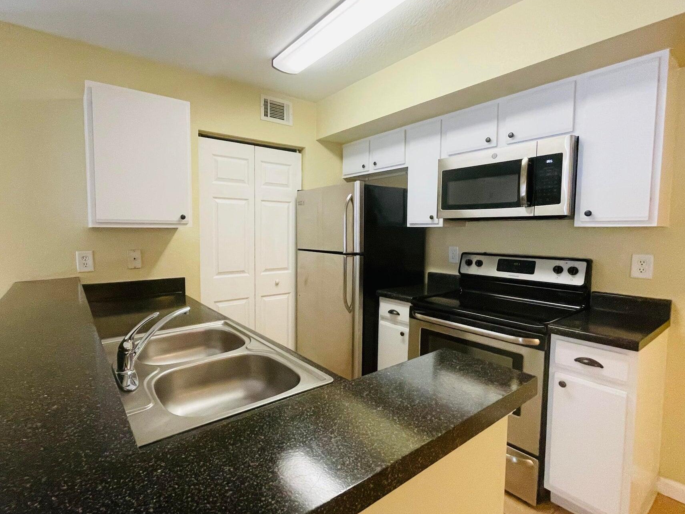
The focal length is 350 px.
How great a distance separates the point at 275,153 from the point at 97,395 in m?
2.45

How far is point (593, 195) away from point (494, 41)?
2.99ft

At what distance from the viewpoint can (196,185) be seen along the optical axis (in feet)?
7.85

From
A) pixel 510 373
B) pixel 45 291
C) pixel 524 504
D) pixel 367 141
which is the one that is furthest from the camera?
pixel 367 141

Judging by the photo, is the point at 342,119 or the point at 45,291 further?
the point at 342,119

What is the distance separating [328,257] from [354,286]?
31cm

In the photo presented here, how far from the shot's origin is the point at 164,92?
2.19m

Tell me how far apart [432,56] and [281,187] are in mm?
1427

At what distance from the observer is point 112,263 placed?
206cm

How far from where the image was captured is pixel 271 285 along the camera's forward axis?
2.85 metres

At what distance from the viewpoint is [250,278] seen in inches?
107

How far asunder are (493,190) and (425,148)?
25.0 inches

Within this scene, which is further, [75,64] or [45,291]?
[75,64]

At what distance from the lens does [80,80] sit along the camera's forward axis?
190 cm

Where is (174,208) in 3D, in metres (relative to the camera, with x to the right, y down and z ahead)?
(-1.01, -0.29, 1.98)

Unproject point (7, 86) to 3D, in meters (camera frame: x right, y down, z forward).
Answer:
(-1.81, -0.92, 1.70)

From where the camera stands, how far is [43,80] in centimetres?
179

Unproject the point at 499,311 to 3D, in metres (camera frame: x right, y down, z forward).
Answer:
(0.83, 0.29, 1.96)

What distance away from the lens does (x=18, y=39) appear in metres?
1.71

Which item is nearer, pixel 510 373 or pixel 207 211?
pixel 510 373

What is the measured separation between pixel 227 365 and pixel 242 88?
212 centimetres

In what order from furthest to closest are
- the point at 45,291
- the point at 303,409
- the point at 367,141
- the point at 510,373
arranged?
the point at 367,141, the point at 45,291, the point at 510,373, the point at 303,409

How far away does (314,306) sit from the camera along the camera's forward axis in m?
2.76
